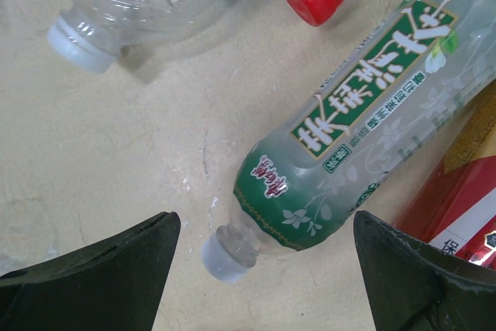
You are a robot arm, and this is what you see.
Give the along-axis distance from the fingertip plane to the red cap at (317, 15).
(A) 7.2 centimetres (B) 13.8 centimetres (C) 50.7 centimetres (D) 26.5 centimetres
(A)
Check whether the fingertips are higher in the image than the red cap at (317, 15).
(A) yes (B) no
(B)
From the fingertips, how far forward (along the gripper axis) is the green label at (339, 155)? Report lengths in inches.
0.5 inches
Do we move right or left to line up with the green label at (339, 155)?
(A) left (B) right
(B)
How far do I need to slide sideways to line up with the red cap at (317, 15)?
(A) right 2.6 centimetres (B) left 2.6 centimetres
(A)
